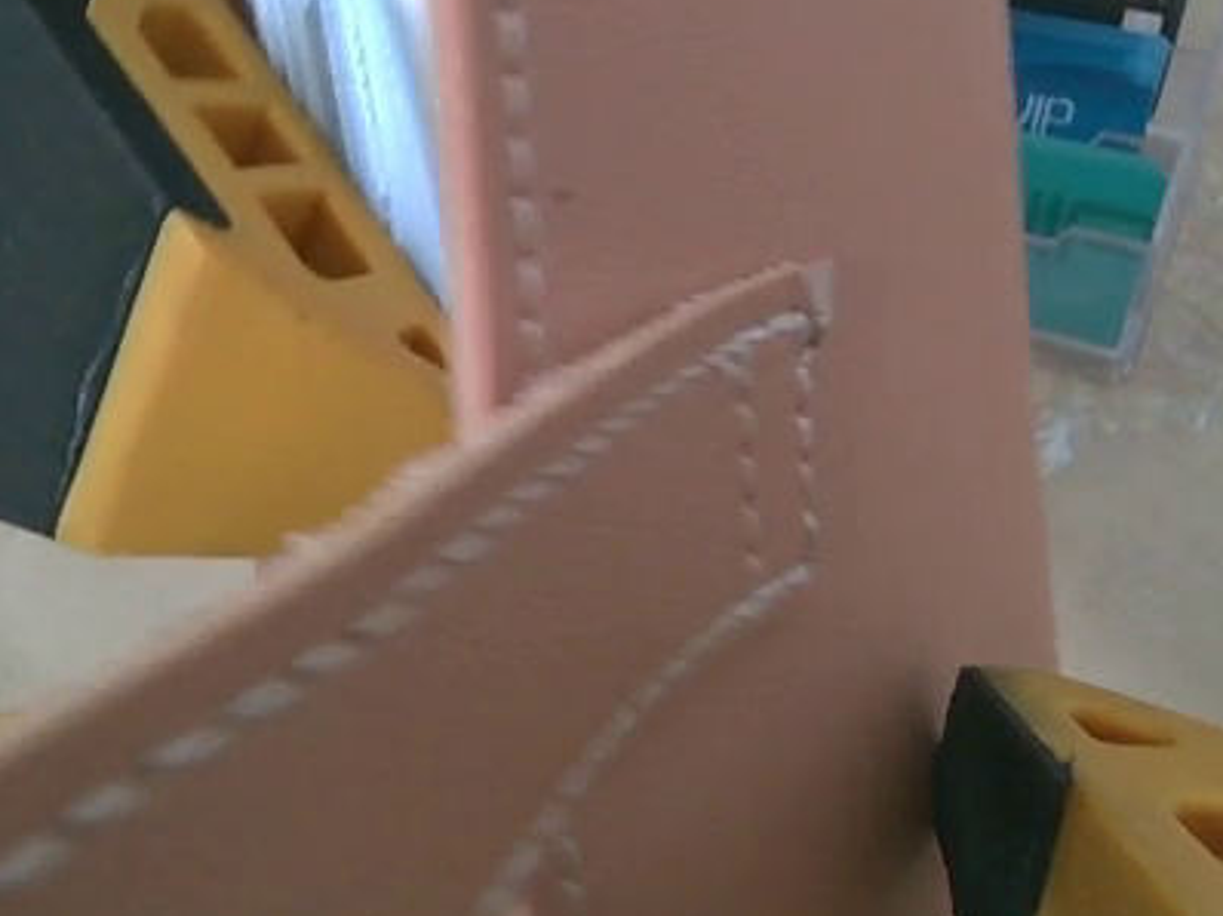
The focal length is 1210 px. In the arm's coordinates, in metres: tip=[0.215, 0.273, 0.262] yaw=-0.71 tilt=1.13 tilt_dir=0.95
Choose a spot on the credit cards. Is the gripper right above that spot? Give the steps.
Credit cards: at (1095, 142)
Where the gripper would land: (588, 724)
Error right in the picture ≈ 0.113 m
Error up in the picture ≈ 0.223 m
Picture right, in the arm's axes = (cos(yaw), sin(yaw)) = (cos(-0.71), sin(-0.71)) = (0.758, -0.652)
Picture up, in the arm's axes = (-sin(yaw), cos(yaw)) = (0.652, 0.758)
Move = error right × picture right + error up × picture up = 0.113 × (0.758, -0.652) + 0.223 × (0.652, 0.758) = (0.231, 0.095) m
Target = tip + move = (0.215, 0.273) + (0.231, 0.095) = (0.446, 0.368) m
Length of the move = √(0.231² + 0.095²) = 0.250 m
Lined up (within 0.02 m)? 0.250 ≥ 0.02, so no
